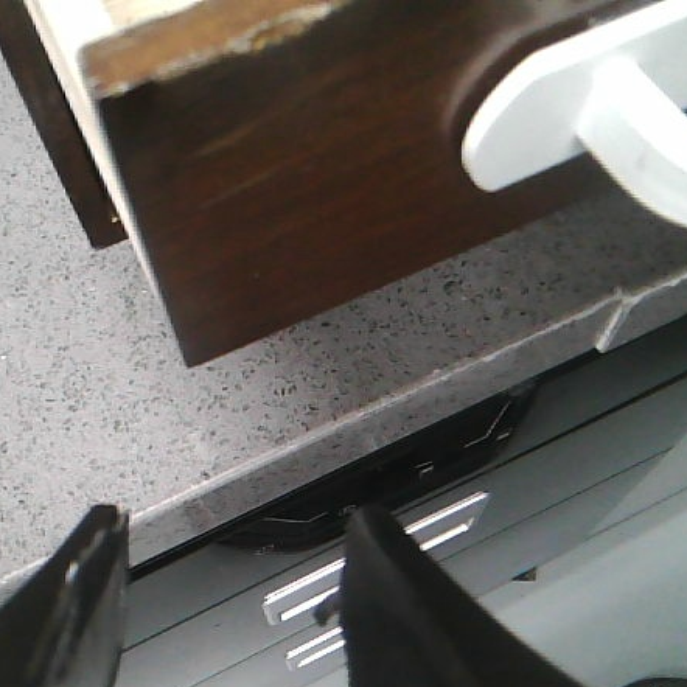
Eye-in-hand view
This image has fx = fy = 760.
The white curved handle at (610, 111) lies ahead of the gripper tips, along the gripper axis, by 22 millimetres.
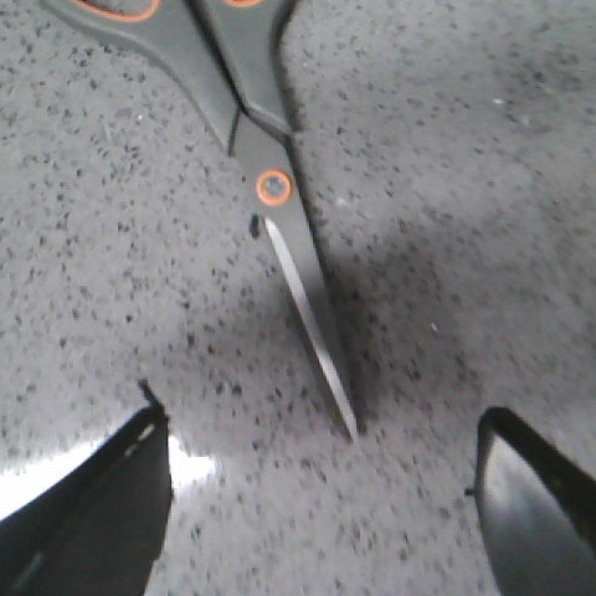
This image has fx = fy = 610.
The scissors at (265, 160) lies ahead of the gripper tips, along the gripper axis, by 94 millimetres.
